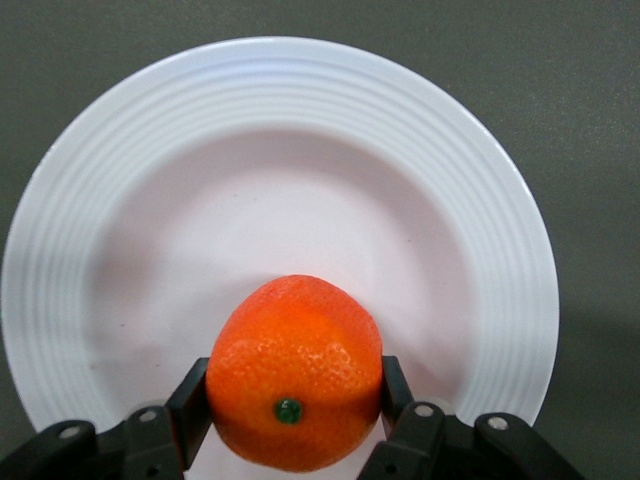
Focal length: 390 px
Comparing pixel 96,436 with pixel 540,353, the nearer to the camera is pixel 96,436.
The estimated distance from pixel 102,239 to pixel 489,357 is 6.5 inches.
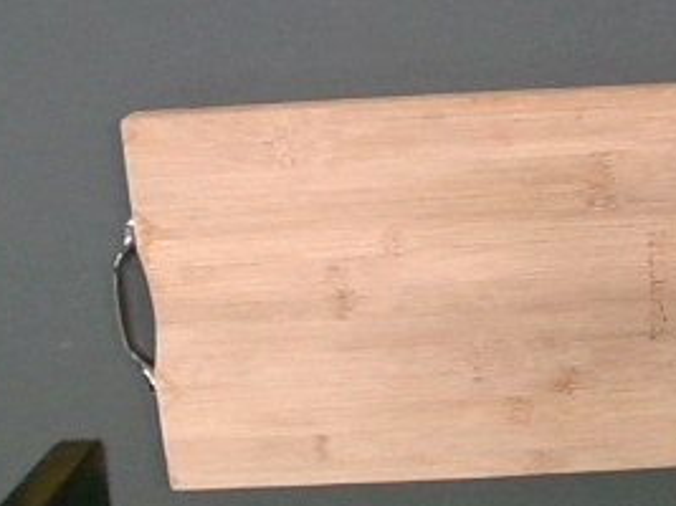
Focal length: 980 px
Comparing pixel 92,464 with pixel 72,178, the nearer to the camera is pixel 92,464.
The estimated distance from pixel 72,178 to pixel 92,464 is 18.3 inches.
